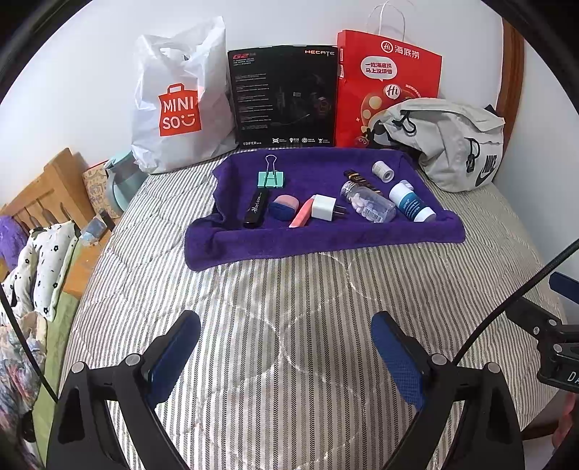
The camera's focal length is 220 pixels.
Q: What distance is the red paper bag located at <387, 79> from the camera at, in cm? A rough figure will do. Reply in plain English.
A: The red paper bag located at <387, 79> lies at roughly 32 centimetres from the camera.
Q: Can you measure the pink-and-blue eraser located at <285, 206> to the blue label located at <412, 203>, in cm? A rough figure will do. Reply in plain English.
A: From the pink-and-blue eraser located at <285, 206> to the blue label located at <412, 203> it is 18 centimetres.
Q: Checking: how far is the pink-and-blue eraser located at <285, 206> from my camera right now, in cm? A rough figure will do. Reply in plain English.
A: From where the picture was taken, the pink-and-blue eraser located at <285, 206> is about 30 centimetres away.
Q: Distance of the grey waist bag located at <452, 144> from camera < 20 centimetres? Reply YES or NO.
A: NO.
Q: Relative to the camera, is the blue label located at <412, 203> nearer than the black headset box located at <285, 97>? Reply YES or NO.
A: YES.
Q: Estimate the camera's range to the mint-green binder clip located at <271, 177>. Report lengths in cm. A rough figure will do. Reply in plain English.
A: The mint-green binder clip located at <271, 177> sits 35 centimetres from the camera.
